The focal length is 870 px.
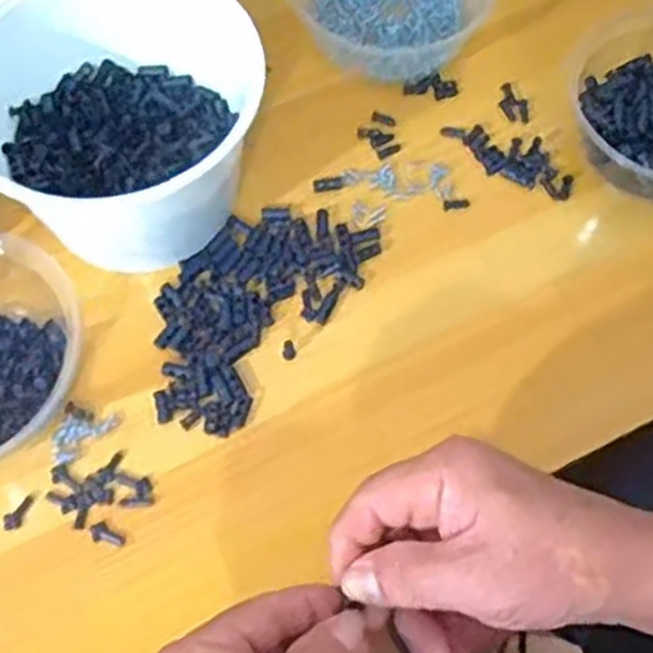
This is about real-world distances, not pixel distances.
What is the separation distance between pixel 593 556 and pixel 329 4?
42.5 centimetres

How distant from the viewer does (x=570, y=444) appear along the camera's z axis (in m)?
0.495

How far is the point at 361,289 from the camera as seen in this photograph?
0.523 m

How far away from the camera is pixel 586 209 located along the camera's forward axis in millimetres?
547

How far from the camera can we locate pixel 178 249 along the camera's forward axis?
0.528 metres

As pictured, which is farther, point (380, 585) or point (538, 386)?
point (538, 386)

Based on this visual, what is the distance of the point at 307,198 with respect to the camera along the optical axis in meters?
0.550

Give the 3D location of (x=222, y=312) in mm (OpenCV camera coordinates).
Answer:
(-62, -9, 515)

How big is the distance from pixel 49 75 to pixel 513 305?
31.5 centimetres

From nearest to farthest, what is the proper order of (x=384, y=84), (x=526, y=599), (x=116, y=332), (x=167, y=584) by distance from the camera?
(x=526, y=599) → (x=167, y=584) → (x=116, y=332) → (x=384, y=84)

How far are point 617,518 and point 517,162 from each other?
276 millimetres

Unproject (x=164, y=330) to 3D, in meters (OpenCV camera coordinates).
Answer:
(-0.095, 0.002, 0.512)

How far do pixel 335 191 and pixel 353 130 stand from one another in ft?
0.164

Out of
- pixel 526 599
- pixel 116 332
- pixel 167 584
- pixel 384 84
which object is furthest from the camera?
pixel 384 84

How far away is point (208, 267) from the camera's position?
1.732 ft

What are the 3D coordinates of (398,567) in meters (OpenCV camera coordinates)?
(0.029, 0.097, 0.358)

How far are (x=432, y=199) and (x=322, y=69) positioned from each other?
122 mm

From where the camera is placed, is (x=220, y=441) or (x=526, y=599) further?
(x=220, y=441)

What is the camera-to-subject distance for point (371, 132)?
1.868 feet

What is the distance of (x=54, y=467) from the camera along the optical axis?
0.484 metres

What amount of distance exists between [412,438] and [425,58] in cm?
25.6

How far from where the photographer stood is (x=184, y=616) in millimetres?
452

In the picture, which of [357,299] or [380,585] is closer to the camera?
[380,585]
